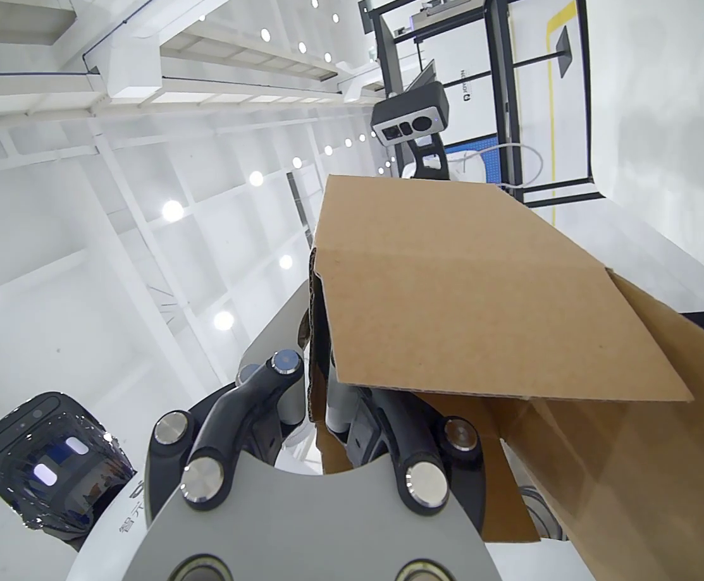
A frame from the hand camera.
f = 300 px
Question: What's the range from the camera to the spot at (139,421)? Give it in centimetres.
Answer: The spot at (139,421) sits about 319.3 centimetres away.

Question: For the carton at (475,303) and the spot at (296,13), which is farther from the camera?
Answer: the spot at (296,13)

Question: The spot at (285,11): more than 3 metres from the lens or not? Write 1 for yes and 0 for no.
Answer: 1

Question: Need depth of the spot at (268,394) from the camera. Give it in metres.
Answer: That's 0.082 metres.

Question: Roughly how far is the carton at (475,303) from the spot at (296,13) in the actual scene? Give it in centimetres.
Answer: Around 653.7 centimetres.

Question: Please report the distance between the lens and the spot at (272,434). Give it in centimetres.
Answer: Somewhere near 8.6 centimetres.

